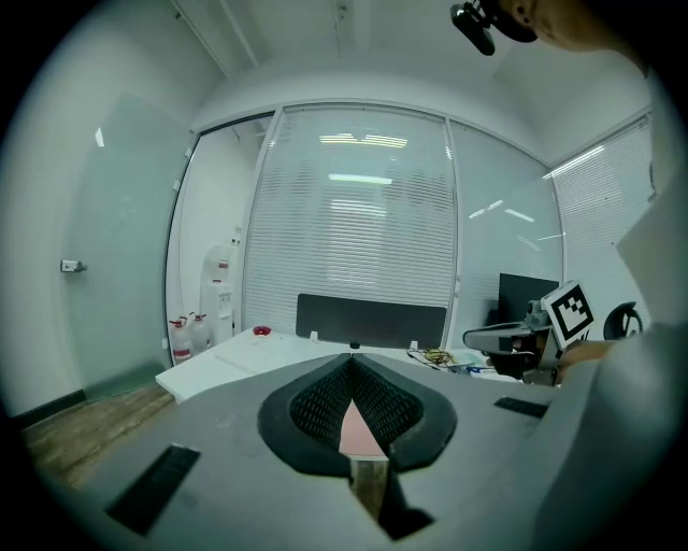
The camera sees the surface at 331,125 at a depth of 85.6 centimeters.
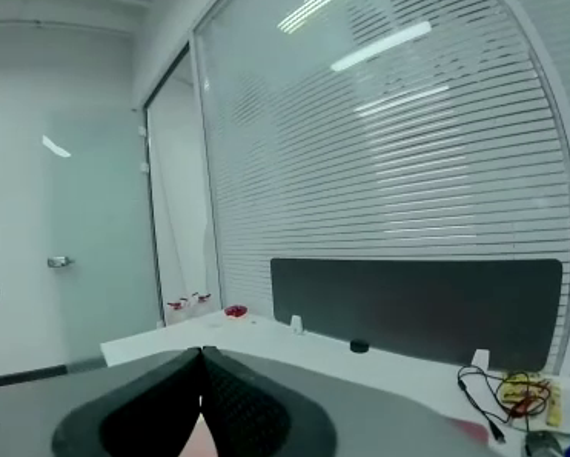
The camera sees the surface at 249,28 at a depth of 85.3 centimeters.
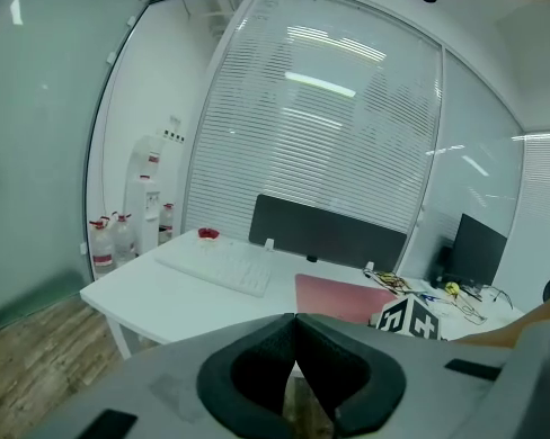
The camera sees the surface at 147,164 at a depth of 151.4 centimeters.
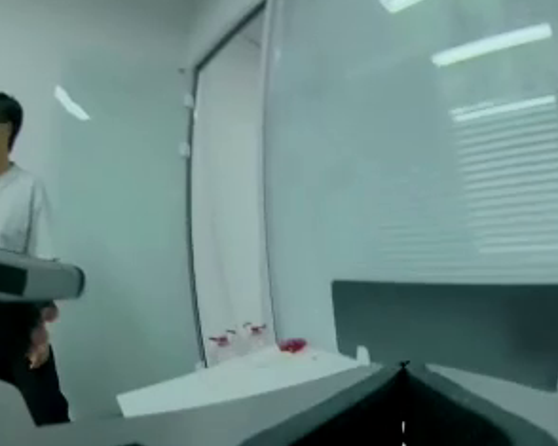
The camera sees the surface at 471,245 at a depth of 54.0 centimeters.
